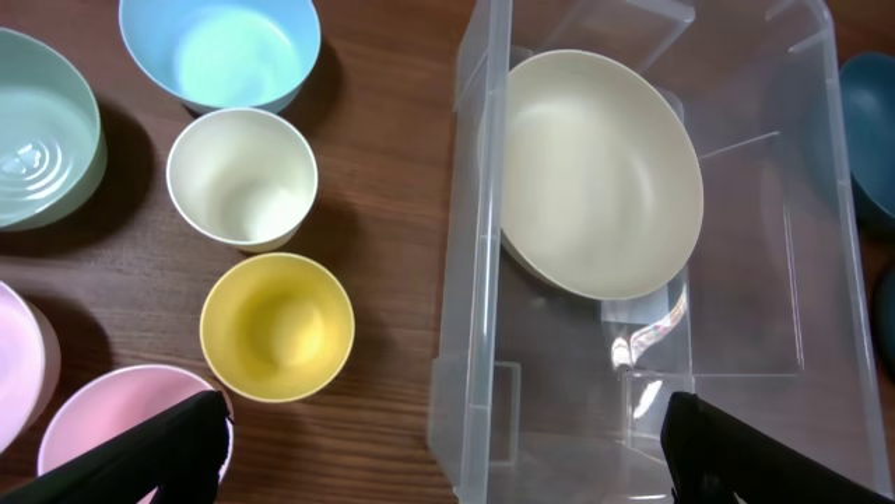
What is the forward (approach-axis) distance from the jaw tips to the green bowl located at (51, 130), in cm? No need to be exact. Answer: ~22 centimeters
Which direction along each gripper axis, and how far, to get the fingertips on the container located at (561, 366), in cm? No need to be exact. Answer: right: 9 centimeters, down: 17 centimeters, forward: 22 centimeters
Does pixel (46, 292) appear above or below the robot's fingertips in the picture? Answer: above
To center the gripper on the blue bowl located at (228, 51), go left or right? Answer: left
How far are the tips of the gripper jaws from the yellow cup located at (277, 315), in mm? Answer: ~243 millimeters
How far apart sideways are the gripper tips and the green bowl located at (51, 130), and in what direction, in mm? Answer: left: 257 millimeters
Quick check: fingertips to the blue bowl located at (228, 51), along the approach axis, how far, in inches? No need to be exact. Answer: ~12 inches
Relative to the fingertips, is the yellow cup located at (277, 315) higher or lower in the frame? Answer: higher
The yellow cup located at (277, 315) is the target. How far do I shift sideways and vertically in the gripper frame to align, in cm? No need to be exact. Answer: left: 12 centimeters, down: 10 centimeters
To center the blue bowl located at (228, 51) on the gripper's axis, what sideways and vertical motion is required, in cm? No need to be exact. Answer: left: 16 centimeters, up: 6 centimeters
